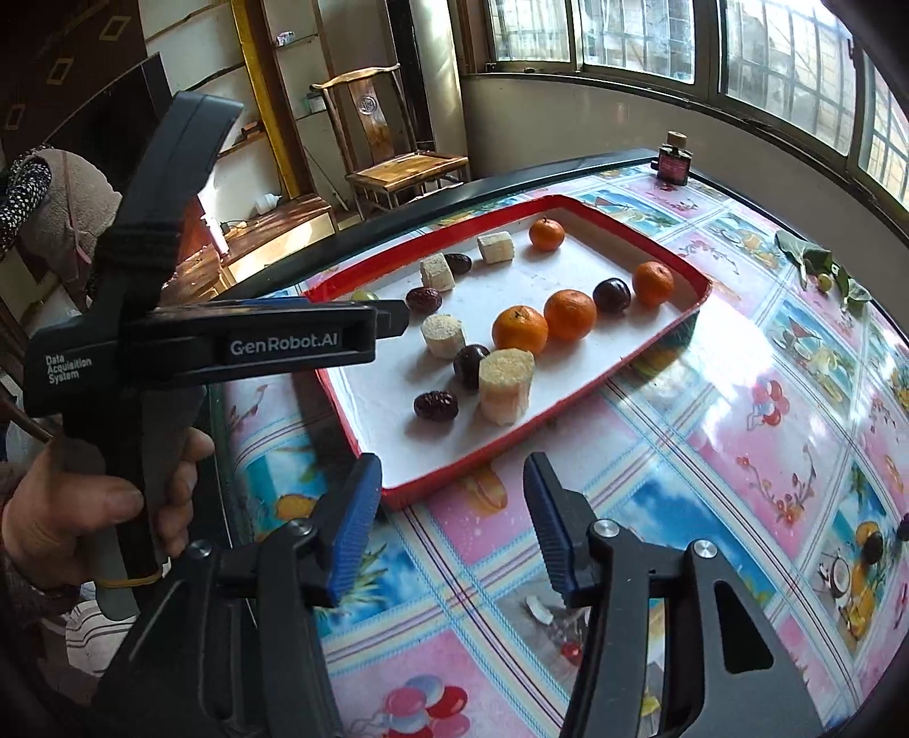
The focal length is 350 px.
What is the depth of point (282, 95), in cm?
124.9
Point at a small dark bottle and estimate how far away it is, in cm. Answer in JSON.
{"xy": [674, 165], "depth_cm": 41.2}
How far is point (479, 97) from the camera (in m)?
1.52
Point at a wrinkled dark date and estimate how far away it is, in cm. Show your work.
Pixel: (433, 406)
Opposite edges: (413, 406), (458, 406)
Apparent span = 458 − 413 = 45 px
Real span ≈ 2.7 cm
Depth = focal length × real span ÷ apparent span = 350 × 2.7 ÷ 45 = 21.0 cm
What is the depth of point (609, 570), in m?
0.06
